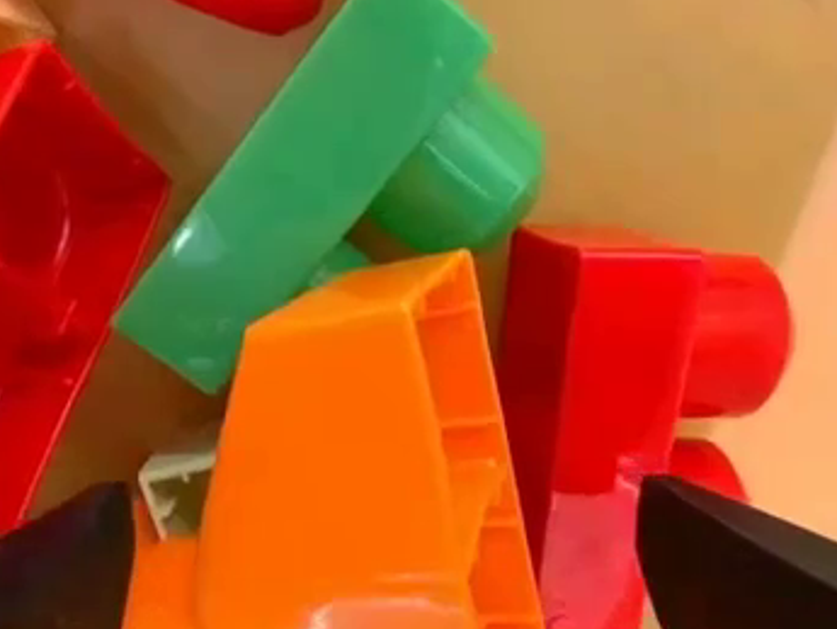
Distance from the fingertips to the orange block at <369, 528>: 21mm.
